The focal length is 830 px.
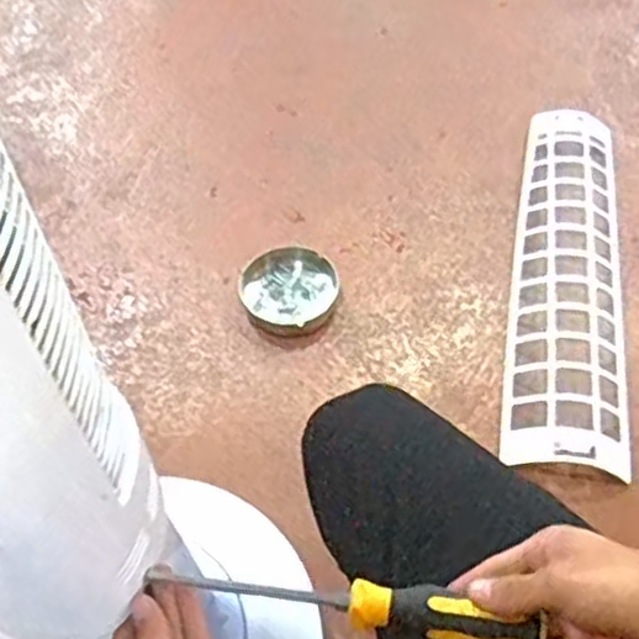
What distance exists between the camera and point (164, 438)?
3.048 ft

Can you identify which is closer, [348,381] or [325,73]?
[348,381]

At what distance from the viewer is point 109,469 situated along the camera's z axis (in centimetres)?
42.6

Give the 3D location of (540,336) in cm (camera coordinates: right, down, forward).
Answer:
(25.4, 1.9, 96.5)

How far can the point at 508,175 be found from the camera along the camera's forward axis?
113.2 cm

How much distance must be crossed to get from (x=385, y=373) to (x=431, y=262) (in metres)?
0.18

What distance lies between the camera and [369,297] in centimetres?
103.4

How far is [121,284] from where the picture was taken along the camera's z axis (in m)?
1.06

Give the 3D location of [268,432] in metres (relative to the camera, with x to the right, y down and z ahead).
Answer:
(-0.057, 0.125, 0.923)

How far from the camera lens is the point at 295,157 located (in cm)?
116.8

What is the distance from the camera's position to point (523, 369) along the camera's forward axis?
0.95 meters

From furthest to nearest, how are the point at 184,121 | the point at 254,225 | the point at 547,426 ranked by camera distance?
the point at 184,121, the point at 254,225, the point at 547,426

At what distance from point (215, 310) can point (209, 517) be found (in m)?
0.28

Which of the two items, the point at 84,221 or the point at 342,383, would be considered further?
the point at 84,221

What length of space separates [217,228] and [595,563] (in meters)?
0.77

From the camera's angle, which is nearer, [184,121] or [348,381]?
[348,381]

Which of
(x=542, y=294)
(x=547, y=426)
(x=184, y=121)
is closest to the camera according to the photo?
(x=547, y=426)

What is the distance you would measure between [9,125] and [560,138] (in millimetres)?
794

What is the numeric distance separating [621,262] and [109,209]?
67.0 cm

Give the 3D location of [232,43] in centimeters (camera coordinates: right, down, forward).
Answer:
(-14.1, -44.5, 132.2)

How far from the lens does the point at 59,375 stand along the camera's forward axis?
358mm

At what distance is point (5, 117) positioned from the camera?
1218 mm

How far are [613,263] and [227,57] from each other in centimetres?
67.1
